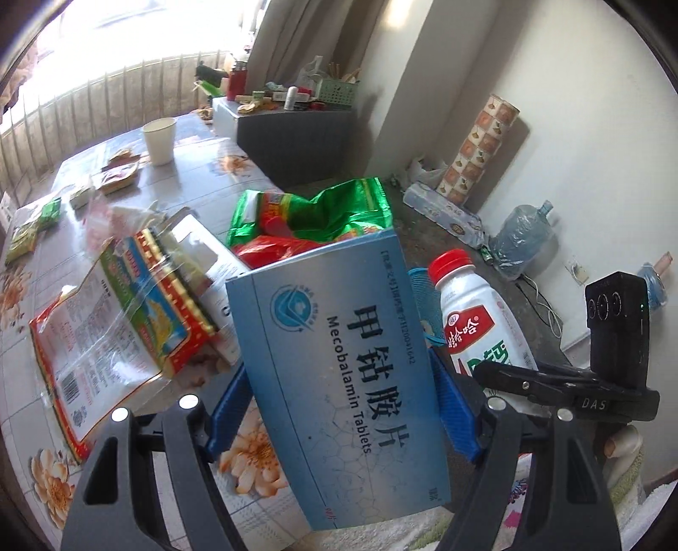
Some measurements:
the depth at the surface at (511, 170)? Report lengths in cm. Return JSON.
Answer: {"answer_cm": 118.2}
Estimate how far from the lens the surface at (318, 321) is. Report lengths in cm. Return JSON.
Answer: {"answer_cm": 9.4}
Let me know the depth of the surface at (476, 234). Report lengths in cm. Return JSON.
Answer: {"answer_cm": 126.6}
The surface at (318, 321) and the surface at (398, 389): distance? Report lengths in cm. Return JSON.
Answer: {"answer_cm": 4.0}
